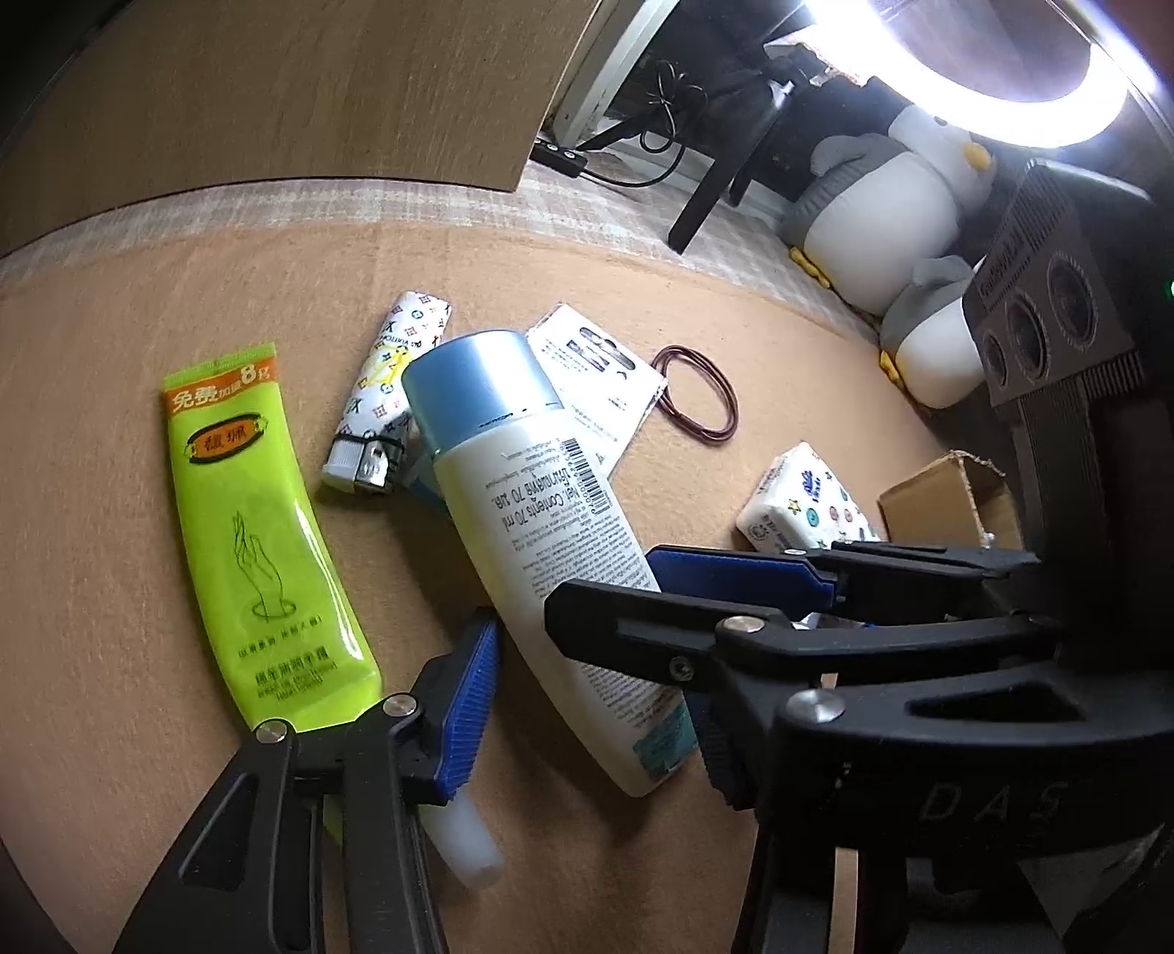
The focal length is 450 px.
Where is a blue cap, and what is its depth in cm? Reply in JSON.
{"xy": [478, 382], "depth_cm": 11.1}
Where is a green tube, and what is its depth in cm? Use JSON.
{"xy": [291, 650], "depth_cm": 9.0}
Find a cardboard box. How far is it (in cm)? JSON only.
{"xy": [955, 501], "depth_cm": 19.8}
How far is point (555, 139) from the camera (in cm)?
27.7
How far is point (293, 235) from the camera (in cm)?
14.6
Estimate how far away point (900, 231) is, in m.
0.293
